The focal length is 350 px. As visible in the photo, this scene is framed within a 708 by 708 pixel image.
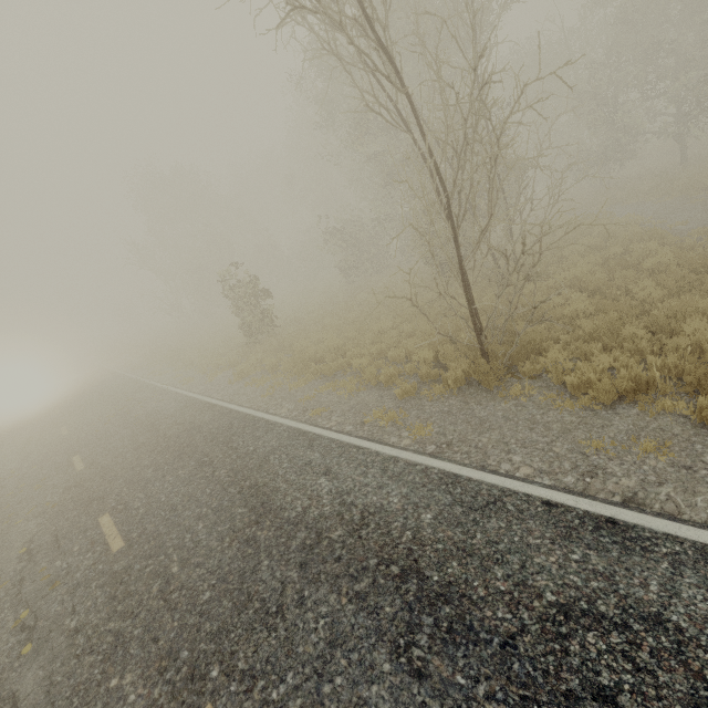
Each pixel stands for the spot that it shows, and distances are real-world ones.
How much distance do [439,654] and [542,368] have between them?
17.3 ft

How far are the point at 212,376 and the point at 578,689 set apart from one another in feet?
46.0

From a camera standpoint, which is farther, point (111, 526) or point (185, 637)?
point (111, 526)

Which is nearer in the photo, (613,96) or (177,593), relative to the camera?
(177,593)

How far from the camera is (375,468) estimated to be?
5496mm

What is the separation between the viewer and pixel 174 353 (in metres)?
19.5

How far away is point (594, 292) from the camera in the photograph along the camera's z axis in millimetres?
9492

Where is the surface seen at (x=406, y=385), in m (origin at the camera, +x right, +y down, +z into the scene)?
(1.11, 0.67, 7.48)

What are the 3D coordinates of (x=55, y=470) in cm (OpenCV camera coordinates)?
(-827, 324, 982)

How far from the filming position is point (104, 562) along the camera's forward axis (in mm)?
5449

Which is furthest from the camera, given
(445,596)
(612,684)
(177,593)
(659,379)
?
(659,379)

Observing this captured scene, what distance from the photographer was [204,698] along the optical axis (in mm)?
3203

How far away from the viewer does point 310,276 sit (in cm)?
3303

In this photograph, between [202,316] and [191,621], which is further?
[202,316]

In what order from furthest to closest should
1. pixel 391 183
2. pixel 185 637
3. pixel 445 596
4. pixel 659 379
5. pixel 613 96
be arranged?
1. pixel 613 96
2. pixel 391 183
3. pixel 659 379
4. pixel 185 637
5. pixel 445 596

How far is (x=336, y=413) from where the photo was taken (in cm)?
800

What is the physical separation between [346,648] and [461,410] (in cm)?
418

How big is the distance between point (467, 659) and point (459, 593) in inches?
21.5

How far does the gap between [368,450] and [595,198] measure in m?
24.9

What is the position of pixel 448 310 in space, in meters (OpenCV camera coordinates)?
(3.34, -1.54, 12.52)

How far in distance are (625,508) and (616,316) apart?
4.40 m

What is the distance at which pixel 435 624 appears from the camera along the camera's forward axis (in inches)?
124
